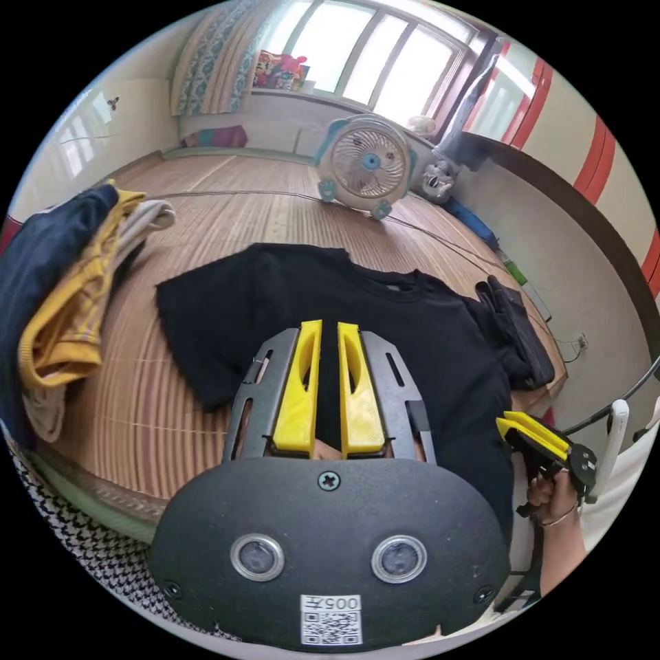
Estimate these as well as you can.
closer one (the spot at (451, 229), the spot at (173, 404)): the spot at (173, 404)
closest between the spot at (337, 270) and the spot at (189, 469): the spot at (189, 469)
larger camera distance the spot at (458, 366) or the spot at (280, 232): the spot at (280, 232)
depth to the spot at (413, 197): 1.220 m
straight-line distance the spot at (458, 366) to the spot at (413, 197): 1.534 m
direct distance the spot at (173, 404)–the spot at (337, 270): 0.306 m
